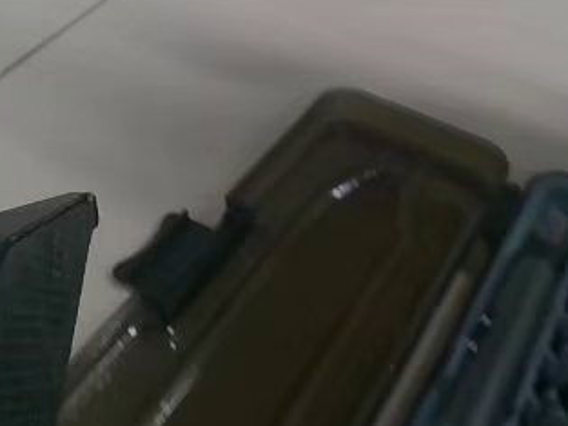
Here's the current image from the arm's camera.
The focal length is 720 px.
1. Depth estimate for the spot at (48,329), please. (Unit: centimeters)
8 centimeters
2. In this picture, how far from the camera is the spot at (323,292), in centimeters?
24 centimeters
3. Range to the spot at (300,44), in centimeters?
33 centimeters
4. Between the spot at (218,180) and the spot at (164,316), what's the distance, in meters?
0.06 meters
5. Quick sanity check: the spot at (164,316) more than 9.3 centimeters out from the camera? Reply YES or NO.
YES
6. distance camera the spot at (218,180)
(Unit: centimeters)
27 centimeters
